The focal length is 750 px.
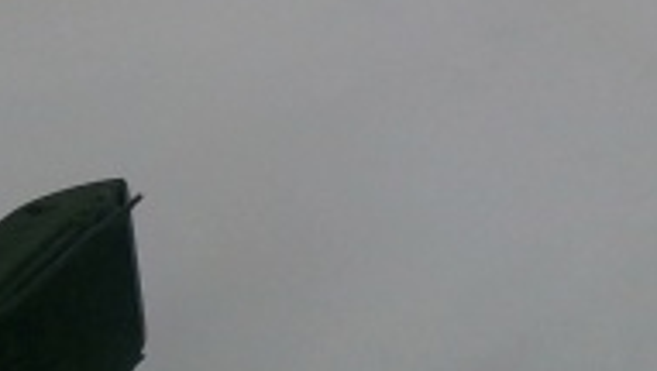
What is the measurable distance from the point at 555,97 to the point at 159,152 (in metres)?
0.158

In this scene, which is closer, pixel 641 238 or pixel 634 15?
pixel 641 238

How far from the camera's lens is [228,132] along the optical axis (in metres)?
0.283

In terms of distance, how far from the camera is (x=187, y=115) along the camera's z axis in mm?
291

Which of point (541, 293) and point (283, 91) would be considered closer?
point (541, 293)

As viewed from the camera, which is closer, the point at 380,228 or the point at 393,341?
the point at 393,341

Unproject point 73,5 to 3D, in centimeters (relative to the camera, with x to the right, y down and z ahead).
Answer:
(-11.3, -8.2, 34.9)

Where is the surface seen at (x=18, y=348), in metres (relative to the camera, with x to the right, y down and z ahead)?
(-0.027, 0.015, 0.071)

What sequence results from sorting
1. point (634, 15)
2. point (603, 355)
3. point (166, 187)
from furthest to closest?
point (634, 15) → point (166, 187) → point (603, 355)

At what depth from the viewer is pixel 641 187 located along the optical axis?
260mm

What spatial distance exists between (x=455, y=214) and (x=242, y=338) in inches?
3.25

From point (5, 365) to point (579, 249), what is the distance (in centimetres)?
20.3

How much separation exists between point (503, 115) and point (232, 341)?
5.62 inches

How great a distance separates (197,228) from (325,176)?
0.047 metres

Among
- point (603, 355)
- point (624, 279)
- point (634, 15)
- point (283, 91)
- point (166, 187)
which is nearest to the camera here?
point (603, 355)

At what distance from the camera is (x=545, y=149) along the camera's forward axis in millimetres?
277

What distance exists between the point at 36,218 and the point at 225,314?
14.4cm

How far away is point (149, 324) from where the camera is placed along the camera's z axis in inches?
8.63

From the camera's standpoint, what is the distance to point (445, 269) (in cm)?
23.4

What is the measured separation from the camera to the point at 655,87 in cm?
30.7

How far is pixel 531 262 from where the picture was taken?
23.6 centimetres

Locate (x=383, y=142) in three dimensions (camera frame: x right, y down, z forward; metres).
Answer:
(0.021, -0.016, 0.279)

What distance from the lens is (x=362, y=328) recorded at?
21.8 cm
